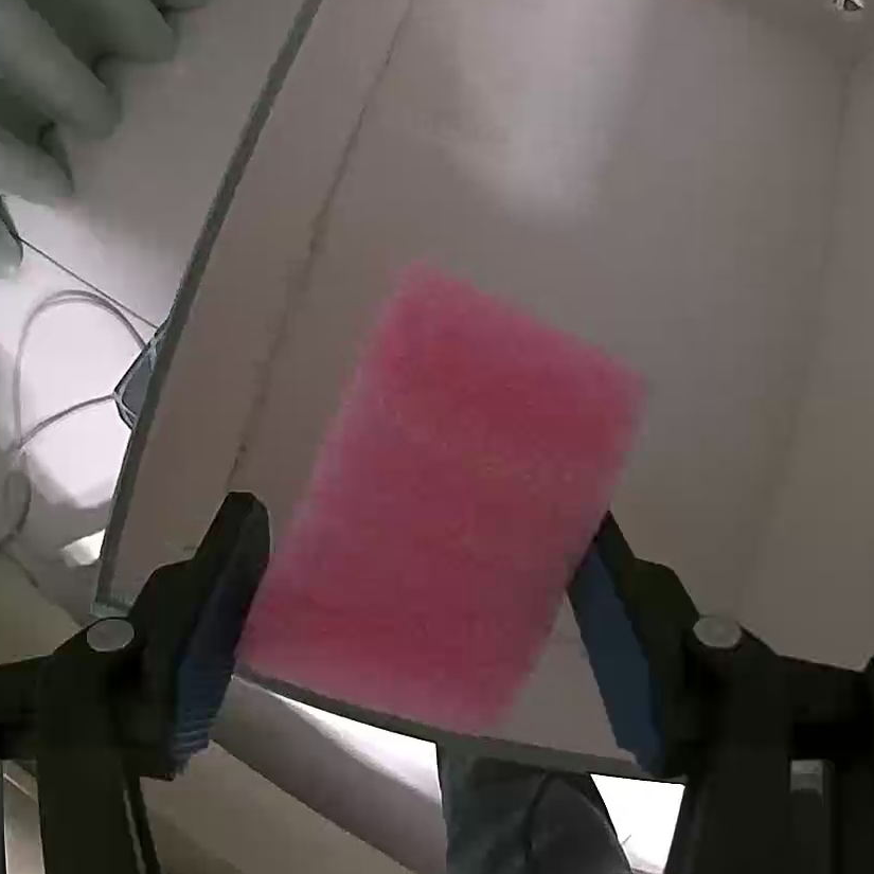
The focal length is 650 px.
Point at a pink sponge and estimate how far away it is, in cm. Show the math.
Pixel: (455, 502)
Edges: (317, 459), (573, 574)
Span in the image = √((573 - 317)² + (574 - 459)²) = 281 px
Physical span ≈ 4.3 cm
Depth = focal length × physical span / span in the image = 650 × 4.3 / 281 = 9.9 cm
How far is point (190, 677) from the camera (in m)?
0.07
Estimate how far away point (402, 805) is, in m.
0.73
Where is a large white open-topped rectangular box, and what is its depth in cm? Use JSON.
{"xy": [613, 58], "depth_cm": 23.4}
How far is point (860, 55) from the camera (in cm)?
22.3
